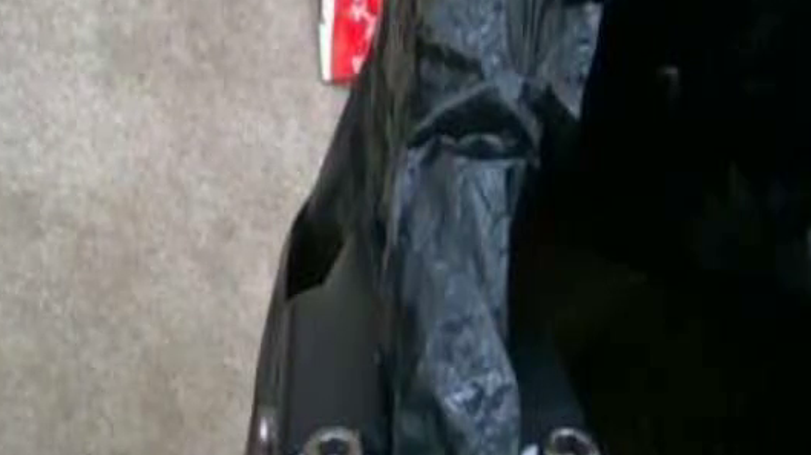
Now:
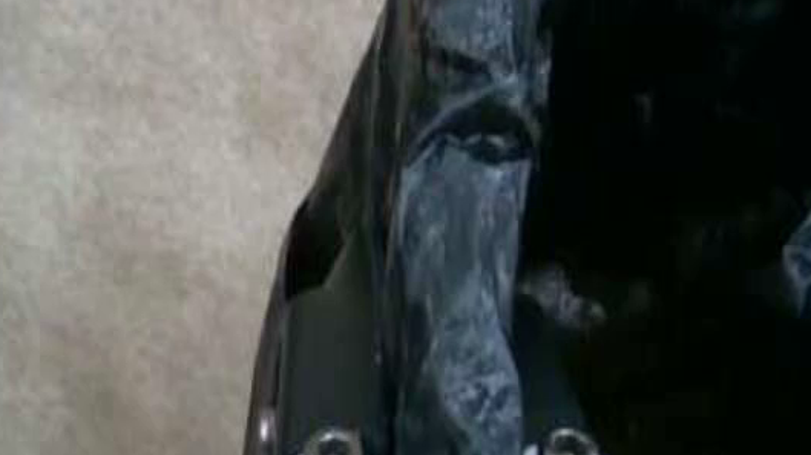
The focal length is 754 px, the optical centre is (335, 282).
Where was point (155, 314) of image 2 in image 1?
[8, 256]
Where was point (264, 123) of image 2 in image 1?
[127, 54]
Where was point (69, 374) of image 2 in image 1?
out of view
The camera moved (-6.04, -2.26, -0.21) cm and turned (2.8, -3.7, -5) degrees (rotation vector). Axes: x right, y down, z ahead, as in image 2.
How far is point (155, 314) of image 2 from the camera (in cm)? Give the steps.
Same point in image 1: (8, 256)
Lens distortion: small
Corrected for the turn = (8, 256) rotated by (-2.8, 3.7, 5) degrees = (66, 267)
Disparity in x = 66 - 155 = -89 px
Pixels from centre = 66 - 335 = -269 px
Depth = (focal length * move right - pixels from centre * move ahead) / disparity = (754 * (-6.04) - (-269) * (-0.21)) / (-89) = (-4554.16 - 56.49) / (-89) = -4610.65 / (-89) = 51.8 cm
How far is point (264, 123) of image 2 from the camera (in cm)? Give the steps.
Same point in image 1: (127, 54)
Lens distortion: small, but non-square pixels can throw off triangulation
Depth ≈ 65.3 cm
